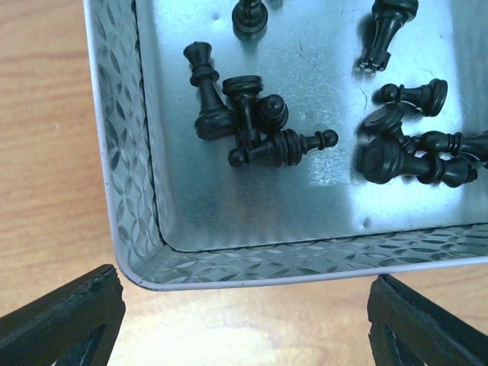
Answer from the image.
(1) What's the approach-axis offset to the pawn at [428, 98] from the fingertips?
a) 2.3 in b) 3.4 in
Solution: a)
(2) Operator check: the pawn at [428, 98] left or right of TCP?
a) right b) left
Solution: a)
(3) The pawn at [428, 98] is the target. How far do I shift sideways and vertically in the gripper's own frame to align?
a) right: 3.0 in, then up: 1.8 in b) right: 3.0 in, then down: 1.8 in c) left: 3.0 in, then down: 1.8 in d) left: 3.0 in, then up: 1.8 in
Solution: a)
